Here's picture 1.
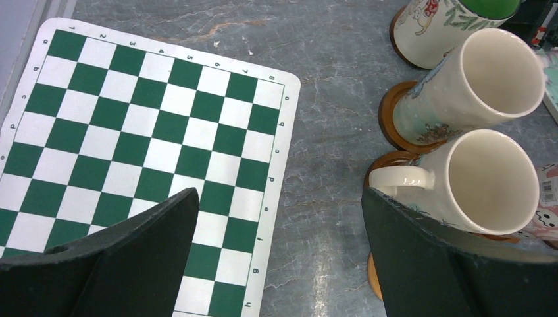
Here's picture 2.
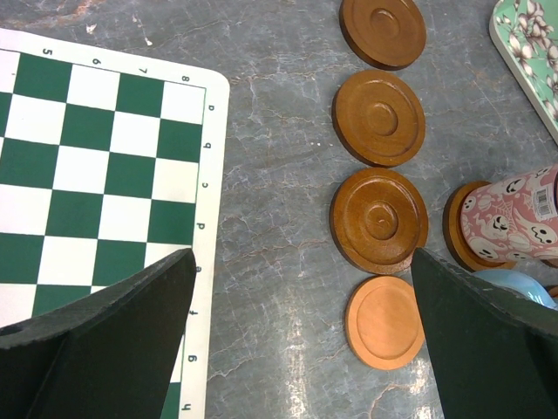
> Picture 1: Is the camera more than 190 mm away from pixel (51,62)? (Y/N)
Y.
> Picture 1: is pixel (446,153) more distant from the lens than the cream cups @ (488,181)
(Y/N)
N.
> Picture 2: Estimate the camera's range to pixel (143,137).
I'd say 338 mm.
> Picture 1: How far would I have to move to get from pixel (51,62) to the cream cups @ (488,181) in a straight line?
Approximately 516 mm.
